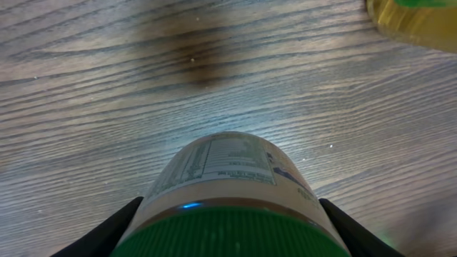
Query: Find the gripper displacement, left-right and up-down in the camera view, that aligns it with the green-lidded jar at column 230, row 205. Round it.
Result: right: 0.00 metres, up: 0.03 metres
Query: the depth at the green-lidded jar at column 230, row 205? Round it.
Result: 0.06 metres
